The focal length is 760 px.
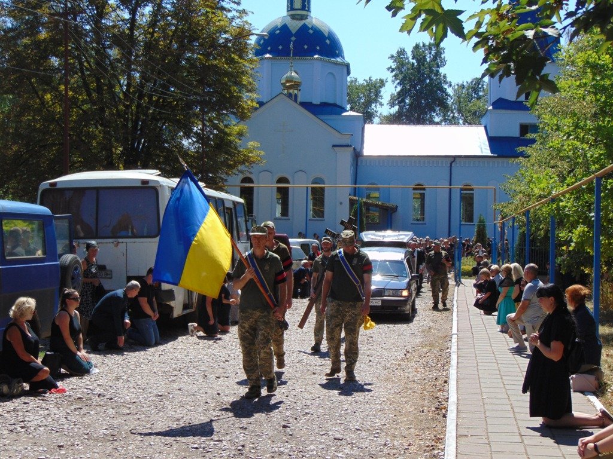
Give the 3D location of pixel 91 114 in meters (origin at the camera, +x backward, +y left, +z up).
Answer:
(-28.19, 7.96, 4.28)

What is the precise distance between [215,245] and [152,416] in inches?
74.7

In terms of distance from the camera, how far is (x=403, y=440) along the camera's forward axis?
7047mm

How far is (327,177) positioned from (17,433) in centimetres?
4487

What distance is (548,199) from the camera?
38.3ft

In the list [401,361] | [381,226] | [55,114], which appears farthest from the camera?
[381,226]

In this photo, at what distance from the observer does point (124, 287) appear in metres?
14.0

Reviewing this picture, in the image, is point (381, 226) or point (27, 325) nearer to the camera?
point (27, 325)

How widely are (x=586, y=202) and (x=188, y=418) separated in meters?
9.27

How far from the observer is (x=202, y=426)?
732 cm

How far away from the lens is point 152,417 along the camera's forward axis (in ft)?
25.1

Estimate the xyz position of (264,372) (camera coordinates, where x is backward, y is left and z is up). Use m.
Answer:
(-8.59, 0.47, -1.62)

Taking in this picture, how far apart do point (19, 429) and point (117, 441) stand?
1.02 meters

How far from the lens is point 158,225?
14.2 m

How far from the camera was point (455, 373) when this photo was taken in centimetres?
973

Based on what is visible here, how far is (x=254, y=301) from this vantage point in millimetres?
8406

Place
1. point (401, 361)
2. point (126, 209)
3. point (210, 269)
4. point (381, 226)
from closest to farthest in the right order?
point (210, 269) → point (401, 361) → point (126, 209) → point (381, 226)

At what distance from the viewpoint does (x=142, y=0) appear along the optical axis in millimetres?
29484

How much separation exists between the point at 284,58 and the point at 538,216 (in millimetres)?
39492

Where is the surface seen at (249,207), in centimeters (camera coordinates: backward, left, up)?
(-5009, 377, 144)

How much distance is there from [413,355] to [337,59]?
4786 centimetres

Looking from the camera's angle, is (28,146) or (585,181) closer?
(585,181)

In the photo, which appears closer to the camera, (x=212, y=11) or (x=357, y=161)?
(x=212, y=11)
